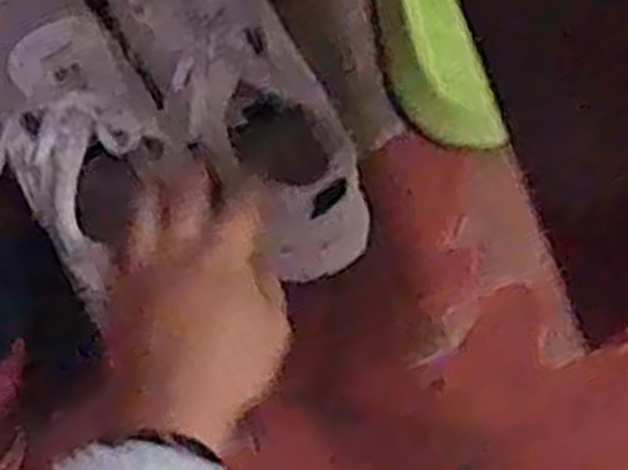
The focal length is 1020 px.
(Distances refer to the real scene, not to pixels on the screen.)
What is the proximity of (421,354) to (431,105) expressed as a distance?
0.512 feet

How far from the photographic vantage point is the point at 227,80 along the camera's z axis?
1.831 ft

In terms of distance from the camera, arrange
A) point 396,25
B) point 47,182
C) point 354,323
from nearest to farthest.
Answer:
point 47,182
point 354,323
point 396,25

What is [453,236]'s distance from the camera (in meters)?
0.625

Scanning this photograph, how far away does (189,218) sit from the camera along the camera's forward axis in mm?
485

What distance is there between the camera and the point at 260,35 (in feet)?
1.983

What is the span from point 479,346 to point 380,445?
84mm

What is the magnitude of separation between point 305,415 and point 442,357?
8.9 centimetres

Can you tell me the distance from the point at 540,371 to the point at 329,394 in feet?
0.410

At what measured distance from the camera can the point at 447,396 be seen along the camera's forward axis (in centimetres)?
59.5

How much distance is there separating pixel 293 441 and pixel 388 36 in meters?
0.268

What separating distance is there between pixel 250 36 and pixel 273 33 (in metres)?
0.022

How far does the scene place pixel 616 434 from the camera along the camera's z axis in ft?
1.961

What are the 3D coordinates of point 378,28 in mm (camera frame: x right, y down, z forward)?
(42, -135, 669)

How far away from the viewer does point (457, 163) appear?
63.6cm

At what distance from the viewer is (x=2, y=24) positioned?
0.596 m

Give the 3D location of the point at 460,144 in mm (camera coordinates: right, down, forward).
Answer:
(90, -56, 637)

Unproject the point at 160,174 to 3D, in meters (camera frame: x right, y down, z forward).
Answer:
(-0.080, -0.032, 0.532)

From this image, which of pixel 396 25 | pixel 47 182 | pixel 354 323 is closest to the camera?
pixel 47 182

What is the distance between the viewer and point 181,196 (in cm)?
50.4

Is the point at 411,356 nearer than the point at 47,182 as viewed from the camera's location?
No

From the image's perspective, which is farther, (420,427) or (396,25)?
(396,25)

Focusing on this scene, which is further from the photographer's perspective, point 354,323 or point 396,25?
point 396,25
